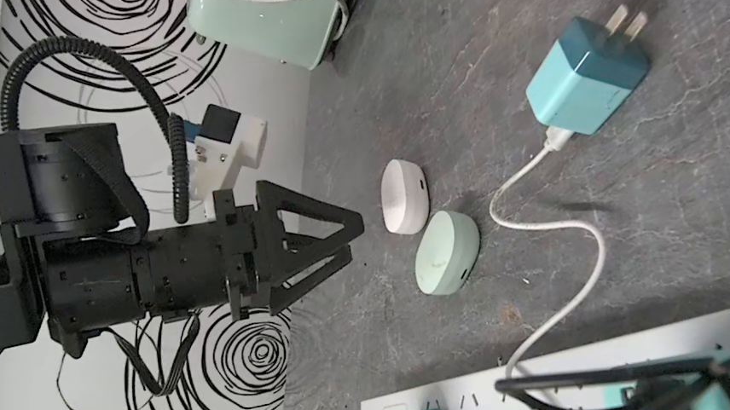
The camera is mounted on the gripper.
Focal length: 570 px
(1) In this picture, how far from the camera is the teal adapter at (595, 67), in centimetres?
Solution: 28.5 cm
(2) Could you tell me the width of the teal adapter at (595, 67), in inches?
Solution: 1.8 in
